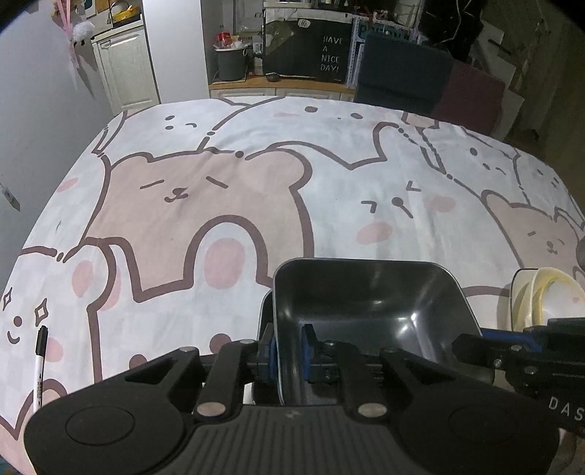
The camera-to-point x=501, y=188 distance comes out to 38.8 centimetres.
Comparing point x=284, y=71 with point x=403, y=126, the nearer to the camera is point x=403, y=126.
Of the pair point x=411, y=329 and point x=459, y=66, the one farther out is point x=459, y=66.
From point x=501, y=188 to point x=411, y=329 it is 40.7 centimetres.
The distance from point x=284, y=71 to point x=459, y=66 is 126.9 centimetres.
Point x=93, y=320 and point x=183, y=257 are 12.4 centimetres apart.
